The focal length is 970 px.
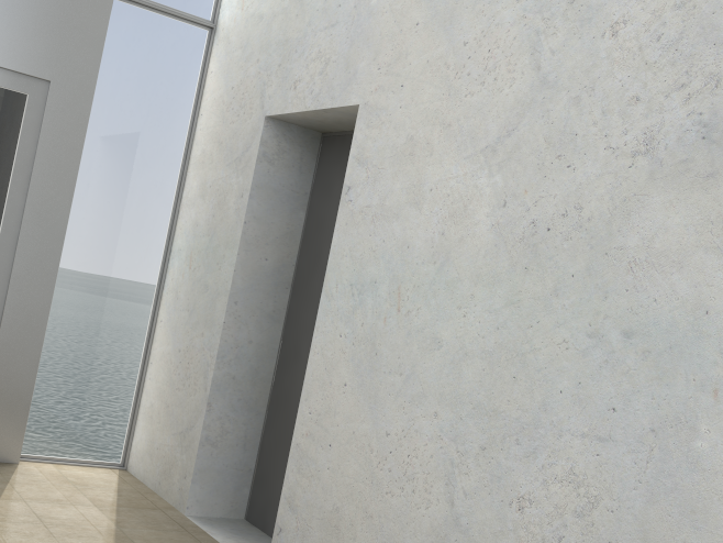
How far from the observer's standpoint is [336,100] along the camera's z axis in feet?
14.6

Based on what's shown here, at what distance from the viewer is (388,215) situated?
12.9 ft

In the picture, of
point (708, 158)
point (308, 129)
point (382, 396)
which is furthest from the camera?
point (308, 129)

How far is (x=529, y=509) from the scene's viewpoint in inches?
119

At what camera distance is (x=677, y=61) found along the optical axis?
2.87 m

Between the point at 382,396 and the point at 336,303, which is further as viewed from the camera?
the point at 336,303

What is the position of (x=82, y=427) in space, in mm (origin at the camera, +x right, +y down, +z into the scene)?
(-1621, 906, 5574)

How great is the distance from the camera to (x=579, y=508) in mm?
2859

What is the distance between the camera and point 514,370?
3178mm

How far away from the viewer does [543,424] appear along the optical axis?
3035 millimetres

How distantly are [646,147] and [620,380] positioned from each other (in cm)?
68

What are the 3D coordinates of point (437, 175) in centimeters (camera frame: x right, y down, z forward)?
(29, -36, 371)

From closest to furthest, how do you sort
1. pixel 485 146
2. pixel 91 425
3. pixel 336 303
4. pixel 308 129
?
pixel 485 146, pixel 336 303, pixel 308 129, pixel 91 425

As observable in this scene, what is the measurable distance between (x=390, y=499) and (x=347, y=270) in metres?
1.00

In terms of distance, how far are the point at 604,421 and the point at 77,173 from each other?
3.50 meters

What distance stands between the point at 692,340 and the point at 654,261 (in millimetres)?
266

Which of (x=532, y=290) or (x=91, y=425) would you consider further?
(x=91, y=425)

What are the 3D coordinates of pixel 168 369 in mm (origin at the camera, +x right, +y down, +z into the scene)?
(-1092, 557, 5458)

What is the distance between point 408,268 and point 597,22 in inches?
44.6

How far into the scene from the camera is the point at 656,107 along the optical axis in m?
2.90

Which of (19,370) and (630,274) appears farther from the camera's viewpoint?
(19,370)

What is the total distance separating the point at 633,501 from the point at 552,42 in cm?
153

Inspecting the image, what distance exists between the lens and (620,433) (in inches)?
110
